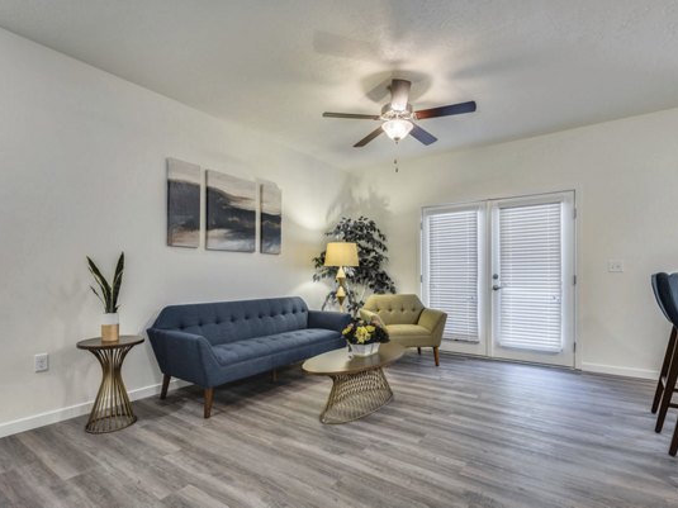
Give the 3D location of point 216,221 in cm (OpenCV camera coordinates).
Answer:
(-130, -35, 396)

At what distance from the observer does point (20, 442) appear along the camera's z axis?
253 centimetres

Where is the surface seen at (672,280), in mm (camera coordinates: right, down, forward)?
(2204, 176, 2330)

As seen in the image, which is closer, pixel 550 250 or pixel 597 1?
pixel 597 1

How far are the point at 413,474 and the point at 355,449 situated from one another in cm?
44

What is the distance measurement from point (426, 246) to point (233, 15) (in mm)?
3747

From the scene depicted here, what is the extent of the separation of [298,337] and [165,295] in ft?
4.40

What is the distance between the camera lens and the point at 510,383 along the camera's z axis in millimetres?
3624

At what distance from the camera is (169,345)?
10.2 ft

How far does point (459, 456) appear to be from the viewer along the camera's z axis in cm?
222

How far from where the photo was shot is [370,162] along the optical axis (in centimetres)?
559

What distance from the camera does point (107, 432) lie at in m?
2.67

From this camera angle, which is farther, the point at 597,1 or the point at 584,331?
the point at 584,331

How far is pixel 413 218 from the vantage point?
5.39m

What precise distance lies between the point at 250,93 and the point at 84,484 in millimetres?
3128

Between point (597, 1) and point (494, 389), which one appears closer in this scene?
point (597, 1)

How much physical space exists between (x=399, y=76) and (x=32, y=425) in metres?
3.84

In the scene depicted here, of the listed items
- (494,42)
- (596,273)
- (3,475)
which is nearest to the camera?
(3,475)

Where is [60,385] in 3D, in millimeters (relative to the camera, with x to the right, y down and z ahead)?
(-2108, 1000, 2880)

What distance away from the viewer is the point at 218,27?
253 cm

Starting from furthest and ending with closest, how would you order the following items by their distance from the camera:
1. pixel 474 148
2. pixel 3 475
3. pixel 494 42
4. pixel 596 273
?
pixel 474 148 → pixel 596 273 → pixel 494 42 → pixel 3 475

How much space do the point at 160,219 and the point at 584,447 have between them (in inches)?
151

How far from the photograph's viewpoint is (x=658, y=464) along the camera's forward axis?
6.78 feet
